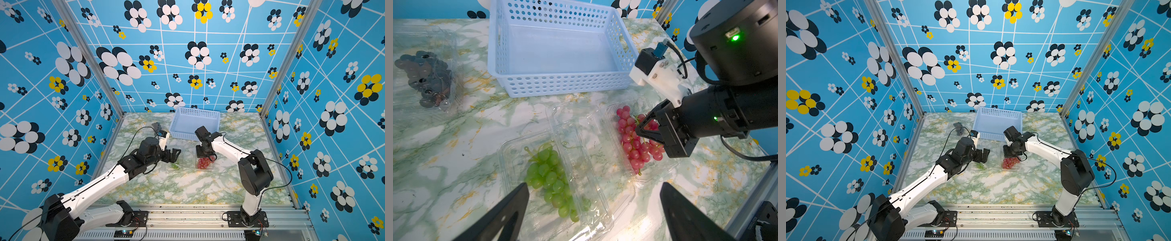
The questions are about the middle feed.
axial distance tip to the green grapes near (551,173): 103 millimetres
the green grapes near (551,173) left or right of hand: Left
